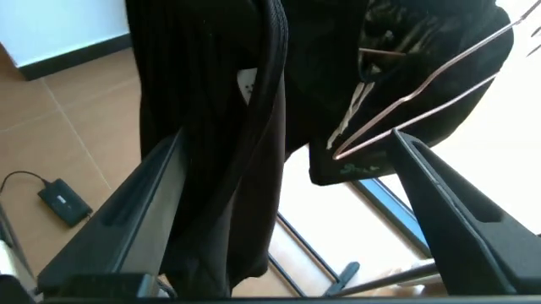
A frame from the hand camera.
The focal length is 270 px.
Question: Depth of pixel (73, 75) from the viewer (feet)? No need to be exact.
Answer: 5 ft

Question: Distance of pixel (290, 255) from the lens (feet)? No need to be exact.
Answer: 4 ft

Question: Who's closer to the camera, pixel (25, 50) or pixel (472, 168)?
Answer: pixel (472, 168)

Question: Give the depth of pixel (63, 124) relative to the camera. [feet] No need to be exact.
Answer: 5 ft

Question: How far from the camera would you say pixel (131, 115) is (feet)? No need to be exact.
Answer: 5 ft

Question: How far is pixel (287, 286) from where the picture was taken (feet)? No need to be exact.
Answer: 4 ft

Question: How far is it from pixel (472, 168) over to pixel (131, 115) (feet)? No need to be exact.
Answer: 5 ft

